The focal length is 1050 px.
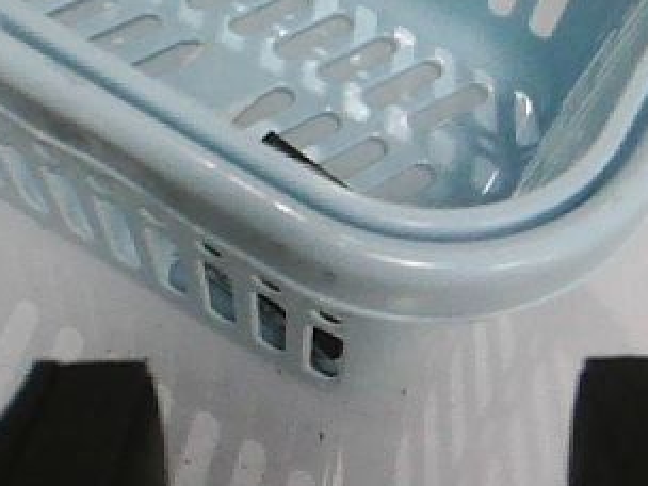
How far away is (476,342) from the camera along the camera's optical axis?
1.284ft

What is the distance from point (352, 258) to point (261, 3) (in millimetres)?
270

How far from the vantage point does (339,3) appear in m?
0.45

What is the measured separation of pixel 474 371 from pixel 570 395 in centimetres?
3.6

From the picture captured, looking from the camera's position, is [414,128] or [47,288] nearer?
[47,288]

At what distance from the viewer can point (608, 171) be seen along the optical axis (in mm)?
209

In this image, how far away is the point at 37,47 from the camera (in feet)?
0.71

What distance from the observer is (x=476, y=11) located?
42.8 cm

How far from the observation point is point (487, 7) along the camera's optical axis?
42.2cm

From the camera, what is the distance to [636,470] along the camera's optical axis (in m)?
0.10

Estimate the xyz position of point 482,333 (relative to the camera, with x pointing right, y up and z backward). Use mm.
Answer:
(59, -33, -393)

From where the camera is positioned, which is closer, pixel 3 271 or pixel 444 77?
pixel 3 271

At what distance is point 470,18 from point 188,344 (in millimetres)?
177

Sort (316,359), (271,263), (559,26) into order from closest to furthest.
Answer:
1. (271,263)
2. (316,359)
3. (559,26)

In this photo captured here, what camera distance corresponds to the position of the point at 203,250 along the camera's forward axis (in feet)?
1.00

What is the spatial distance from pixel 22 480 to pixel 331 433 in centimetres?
28.5

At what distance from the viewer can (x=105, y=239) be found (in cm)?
36.5

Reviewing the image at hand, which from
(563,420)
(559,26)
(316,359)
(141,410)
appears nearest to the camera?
(141,410)

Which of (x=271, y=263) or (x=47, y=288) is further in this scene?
(x=47, y=288)

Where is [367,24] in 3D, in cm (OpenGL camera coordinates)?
(1.9, 9.3, -44.2)

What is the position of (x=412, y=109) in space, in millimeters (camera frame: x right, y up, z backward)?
(36, 54, -425)

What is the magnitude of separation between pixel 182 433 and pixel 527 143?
6.92 inches

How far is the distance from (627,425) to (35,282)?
1.040ft
